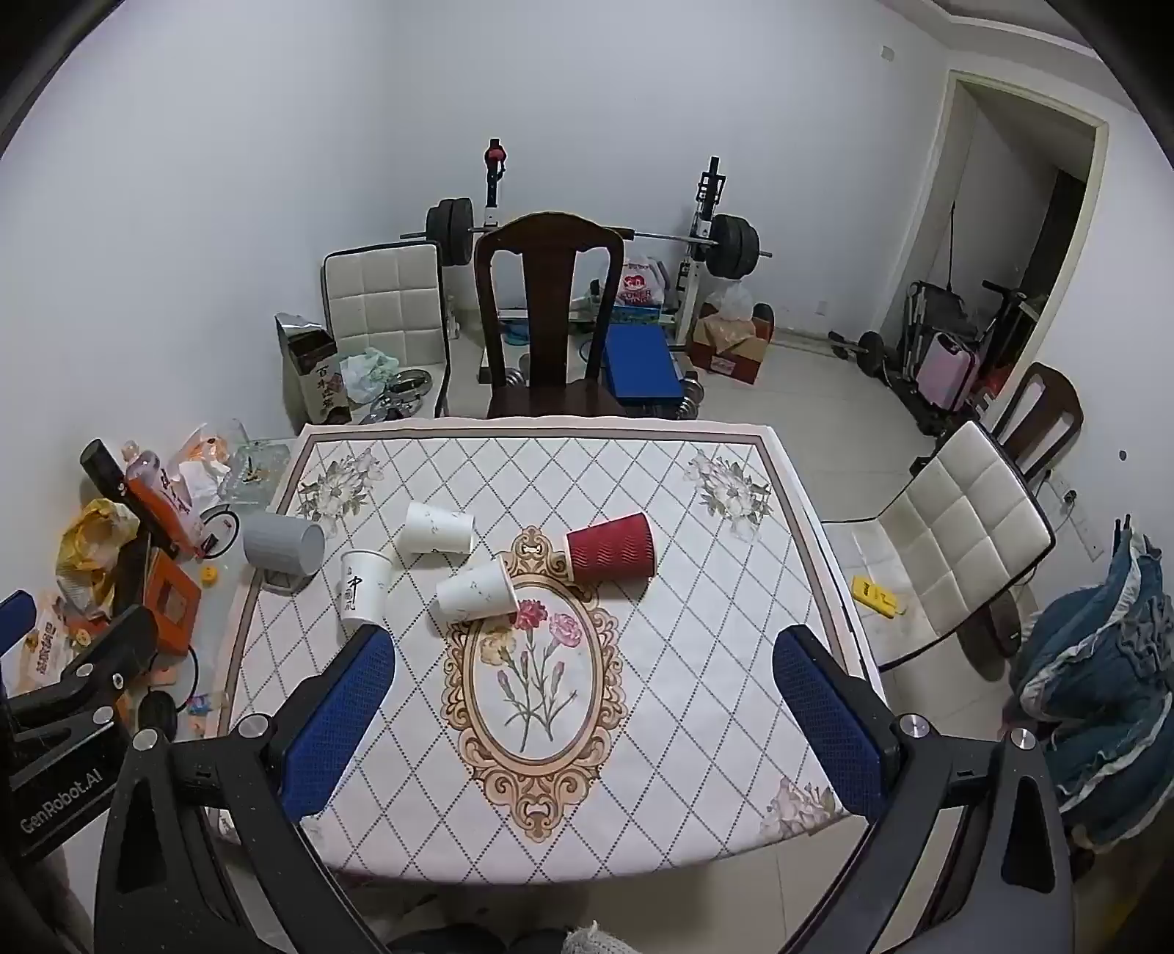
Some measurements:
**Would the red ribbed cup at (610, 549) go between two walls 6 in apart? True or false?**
true

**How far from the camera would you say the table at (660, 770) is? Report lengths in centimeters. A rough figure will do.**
Maybe 44 cm.

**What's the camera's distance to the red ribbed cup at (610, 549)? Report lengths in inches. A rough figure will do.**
Depth: 22 in.

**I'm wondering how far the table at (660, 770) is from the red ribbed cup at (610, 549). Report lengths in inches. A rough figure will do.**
Looks like 11 in.

